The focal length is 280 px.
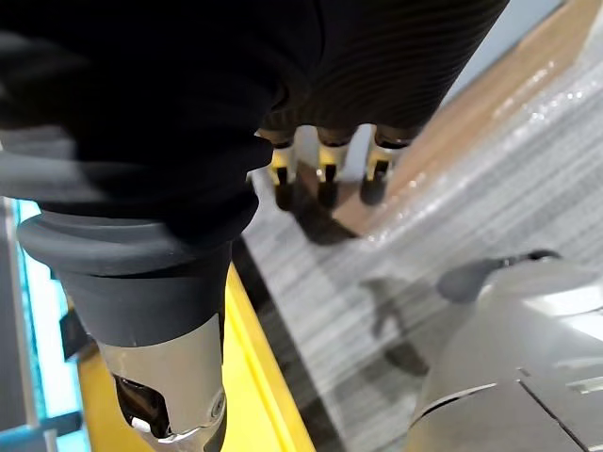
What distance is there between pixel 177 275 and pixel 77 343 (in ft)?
2.183

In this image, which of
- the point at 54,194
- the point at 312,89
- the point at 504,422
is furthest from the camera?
the point at 504,422

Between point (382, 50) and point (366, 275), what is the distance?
542 mm

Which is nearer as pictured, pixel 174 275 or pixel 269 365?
pixel 174 275

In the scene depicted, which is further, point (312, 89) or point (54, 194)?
point (312, 89)

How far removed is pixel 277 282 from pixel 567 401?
1.874 ft

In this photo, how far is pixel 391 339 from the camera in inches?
21.38

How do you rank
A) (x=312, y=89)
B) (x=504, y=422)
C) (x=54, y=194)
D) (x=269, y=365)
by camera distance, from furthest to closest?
1. (x=269, y=365)
2. (x=504, y=422)
3. (x=312, y=89)
4. (x=54, y=194)

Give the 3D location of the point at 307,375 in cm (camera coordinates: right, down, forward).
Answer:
(2.7, 28.8, 60.7)

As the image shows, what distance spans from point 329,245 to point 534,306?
42.2 cm

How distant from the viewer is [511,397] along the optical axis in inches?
5.05

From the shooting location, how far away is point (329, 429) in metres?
0.573

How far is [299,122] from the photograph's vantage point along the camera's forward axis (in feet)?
0.314

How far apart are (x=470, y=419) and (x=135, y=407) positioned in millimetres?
138

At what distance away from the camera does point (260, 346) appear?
53.8 cm

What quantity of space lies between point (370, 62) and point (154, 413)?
0.102m

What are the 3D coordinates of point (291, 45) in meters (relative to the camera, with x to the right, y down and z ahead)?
(-0.001, -0.037, 0.053)

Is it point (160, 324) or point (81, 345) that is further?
point (81, 345)

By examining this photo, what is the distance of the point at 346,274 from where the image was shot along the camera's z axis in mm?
596

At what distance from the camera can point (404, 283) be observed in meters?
0.544

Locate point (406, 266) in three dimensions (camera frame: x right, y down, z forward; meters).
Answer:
(0.213, 0.053, 0.546)

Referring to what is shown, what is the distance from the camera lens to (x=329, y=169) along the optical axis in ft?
0.490

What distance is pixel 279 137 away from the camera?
109mm
